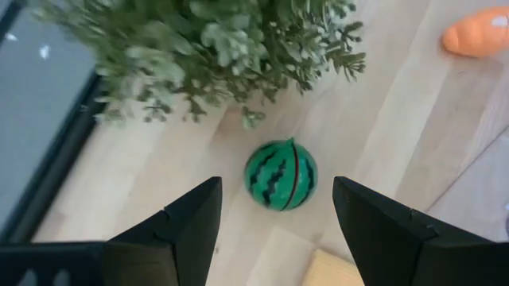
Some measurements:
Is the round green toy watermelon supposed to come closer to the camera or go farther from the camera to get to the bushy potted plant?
closer

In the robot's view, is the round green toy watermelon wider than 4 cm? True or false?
true

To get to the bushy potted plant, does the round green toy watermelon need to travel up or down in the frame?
up

